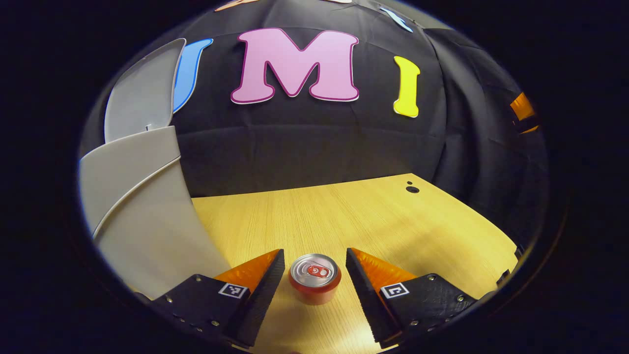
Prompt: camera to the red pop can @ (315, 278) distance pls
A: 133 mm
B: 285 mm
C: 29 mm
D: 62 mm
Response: A

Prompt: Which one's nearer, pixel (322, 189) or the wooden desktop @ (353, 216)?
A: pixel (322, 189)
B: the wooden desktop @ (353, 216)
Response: B

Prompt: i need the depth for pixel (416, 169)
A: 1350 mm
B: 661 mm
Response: B

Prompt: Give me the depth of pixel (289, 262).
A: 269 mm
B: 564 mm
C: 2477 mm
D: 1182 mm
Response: A

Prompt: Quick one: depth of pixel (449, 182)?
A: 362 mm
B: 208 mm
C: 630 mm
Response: C

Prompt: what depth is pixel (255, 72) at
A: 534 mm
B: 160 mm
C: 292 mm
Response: C

